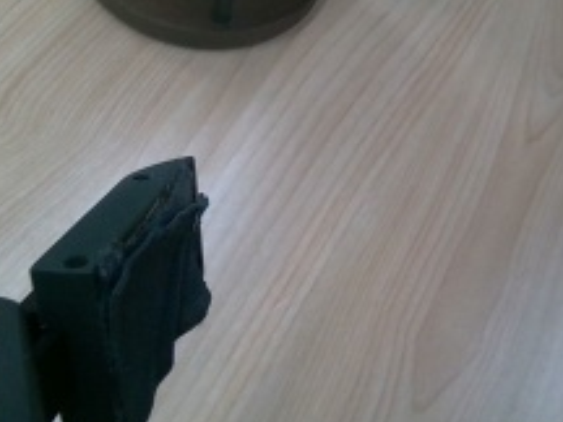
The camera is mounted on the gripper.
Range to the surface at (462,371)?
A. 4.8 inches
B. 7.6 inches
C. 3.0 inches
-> B
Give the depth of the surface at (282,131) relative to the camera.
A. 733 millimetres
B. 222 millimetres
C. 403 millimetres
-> B
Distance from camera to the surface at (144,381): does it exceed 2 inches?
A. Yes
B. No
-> A
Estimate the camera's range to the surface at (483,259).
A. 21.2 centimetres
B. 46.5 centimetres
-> A
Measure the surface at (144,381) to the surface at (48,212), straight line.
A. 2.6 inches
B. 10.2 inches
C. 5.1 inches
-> C
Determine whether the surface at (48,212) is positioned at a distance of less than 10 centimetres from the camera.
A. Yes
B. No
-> B
